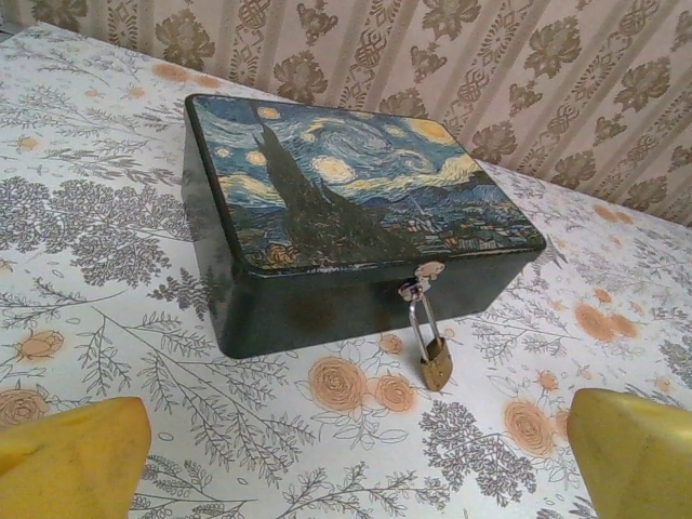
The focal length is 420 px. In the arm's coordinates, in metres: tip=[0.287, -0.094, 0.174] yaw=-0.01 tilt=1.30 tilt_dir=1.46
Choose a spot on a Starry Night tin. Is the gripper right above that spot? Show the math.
Starry Night tin: at (357, 211)
Spot straight below the gripper: below the image
Offset right in the image: about 0.027 m
Offset up in the image: about 0.177 m
Image right, in the arm's axes = (cos(yaw), sin(yaw)) = (cos(-0.01), sin(-0.01)) = (1.000, -0.010)
Image up, in the arm's axes = (-sin(yaw), cos(yaw)) = (0.010, 1.000)
Move = offset right * image right + offset up * image up = 0.027 * (1.000, -0.010) + 0.177 * (0.010, 1.000) = (0.029, 0.177) m
New position = tip + move = (0.287, -0.094) + (0.029, 0.177) = (0.316, 0.083) m
Distance to move = sqrt(0.029^2 + 0.177^2) = 0.179 m
Lined up (within 0.02 m)? 0.179 >= 0.02, so no
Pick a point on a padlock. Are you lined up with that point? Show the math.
Padlock: at (435, 364)
Spot straight below the gripper: below the image
Offset right in the image: about 0.107 m
Offset up in the image: about 0.119 m
Image right, in the arm's axes = (cos(yaw), sin(yaw)) = (cos(-0.01), sin(-0.01)) = (1.000, -0.010)
Image up, in the arm's axes = (-sin(yaw), cos(yaw)) = (0.010, 1.000)
Move = offset right * image right + offset up * image up = 0.107 * (1.000, -0.010) + 0.119 * (0.010, 1.000) = (0.108, 0.118) m
New position = tip + move = (0.287, -0.094) + (0.108, 0.118) = (0.395, 0.024) m
Distance to move = sqrt(0.108^2 + 0.118^2) = 0.160 m
Lined up (within 0.02 m)? 0.160 >= 0.02, so no
